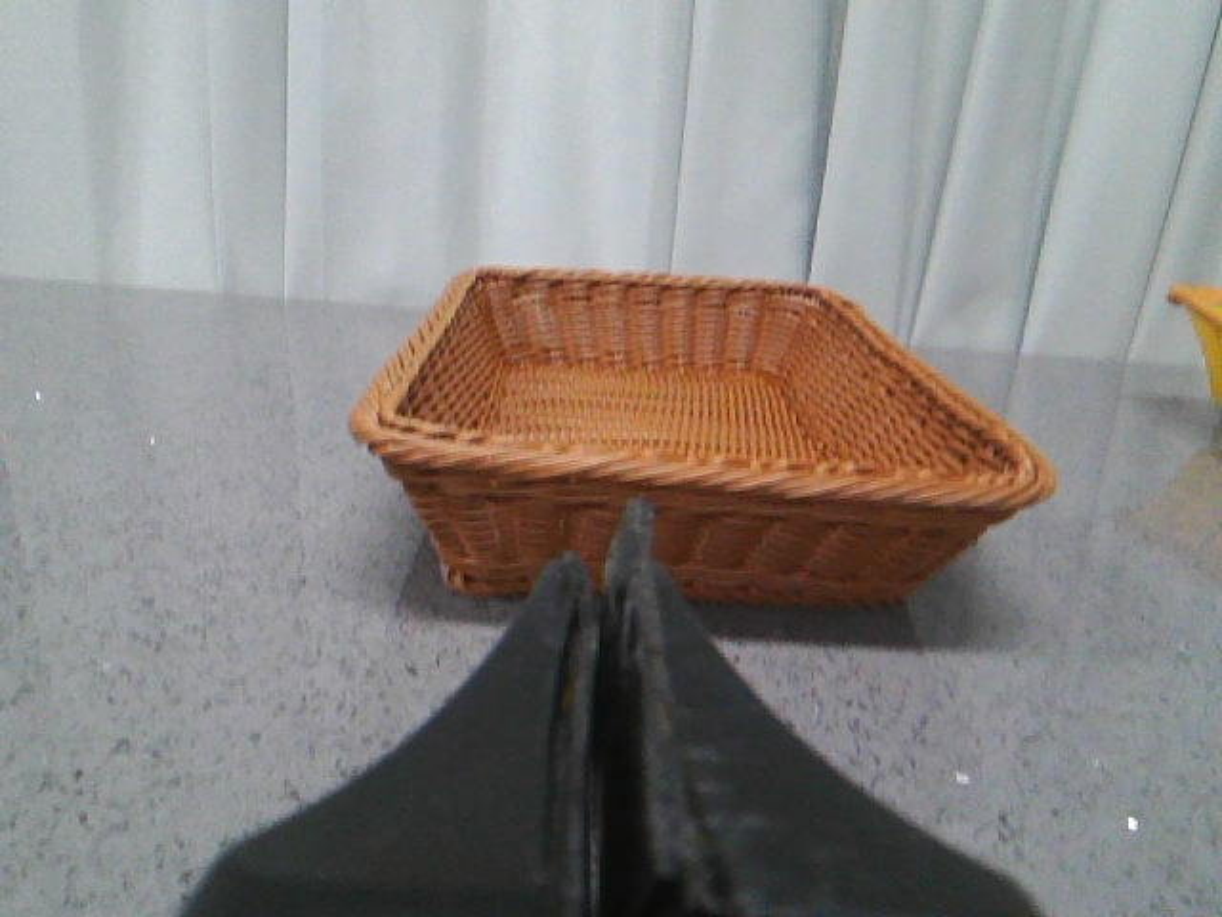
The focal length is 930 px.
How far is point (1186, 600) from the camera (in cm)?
38.2
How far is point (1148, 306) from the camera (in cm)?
79.8
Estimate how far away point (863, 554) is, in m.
0.326
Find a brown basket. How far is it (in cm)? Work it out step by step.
Position in the image: (812, 467)
Edge pixels: (351, 427), (1029, 446)
Span in the image = sqrt((1029 - 351)^2 + (446 - 427)^2) = 678 px
Real span ≈ 23.8 cm
Distance from the camera = focal length * real span / span in the image = 930 * 23.8 / 678 = 32.6 cm
